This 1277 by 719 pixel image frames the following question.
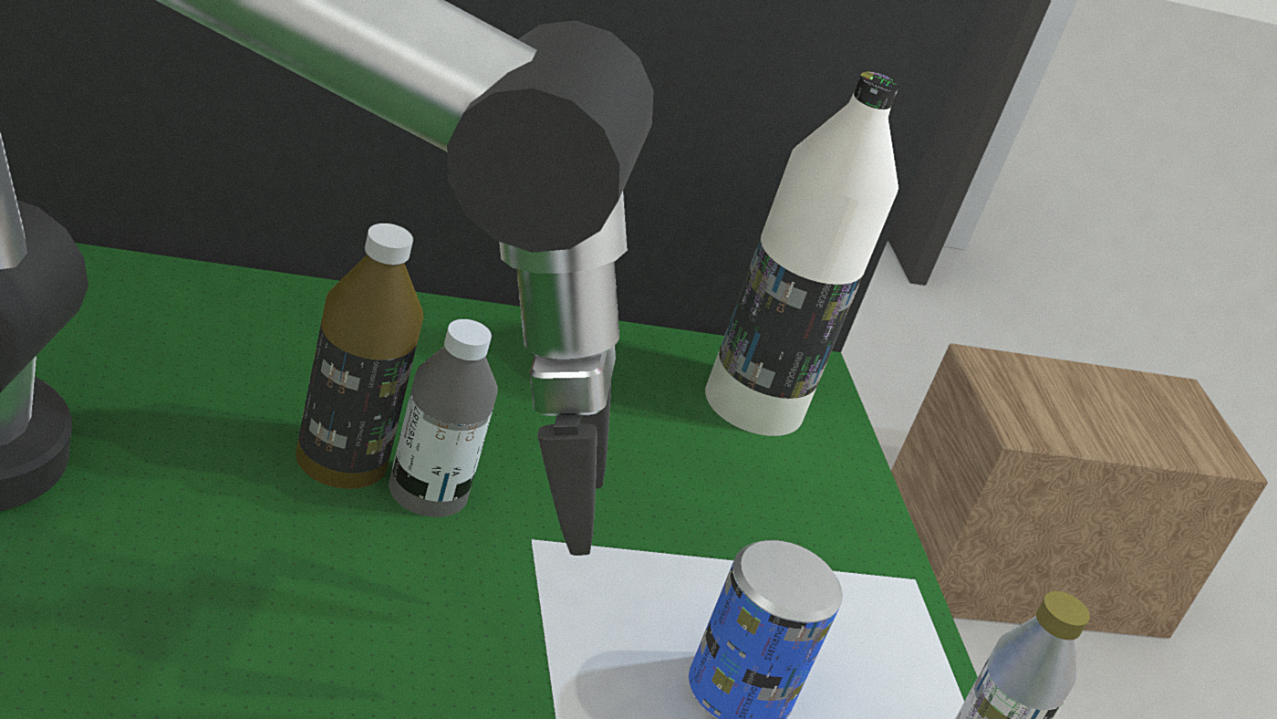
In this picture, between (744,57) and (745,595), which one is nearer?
(745,595)

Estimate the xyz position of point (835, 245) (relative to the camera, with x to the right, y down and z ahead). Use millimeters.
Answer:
(152, -88, 1261)

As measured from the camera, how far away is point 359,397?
112.2 cm

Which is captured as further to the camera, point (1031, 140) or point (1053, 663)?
point (1031, 140)

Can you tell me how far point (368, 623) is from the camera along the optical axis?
1066mm

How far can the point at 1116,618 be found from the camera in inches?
108.47

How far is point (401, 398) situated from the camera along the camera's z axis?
115.0cm

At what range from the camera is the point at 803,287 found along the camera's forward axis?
1.284 meters

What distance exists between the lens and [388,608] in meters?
1.083

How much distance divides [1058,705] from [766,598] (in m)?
0.201

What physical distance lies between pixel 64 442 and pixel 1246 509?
82.12 inches

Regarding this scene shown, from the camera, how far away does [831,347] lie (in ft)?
4.395

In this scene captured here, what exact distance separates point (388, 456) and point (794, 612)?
0.333 metres

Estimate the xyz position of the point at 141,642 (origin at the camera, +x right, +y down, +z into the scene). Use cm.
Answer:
(-30.5, 17.4, 100.2)

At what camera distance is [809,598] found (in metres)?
1.034

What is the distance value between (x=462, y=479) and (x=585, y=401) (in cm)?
24.3

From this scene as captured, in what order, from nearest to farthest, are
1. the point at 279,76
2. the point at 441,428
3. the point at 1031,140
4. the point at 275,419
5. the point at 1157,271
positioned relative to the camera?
1. the point at 441,428
2. the point at 275,419
3. the point at 279,76
4. the point at 1157,271
5. the point at 1031,140
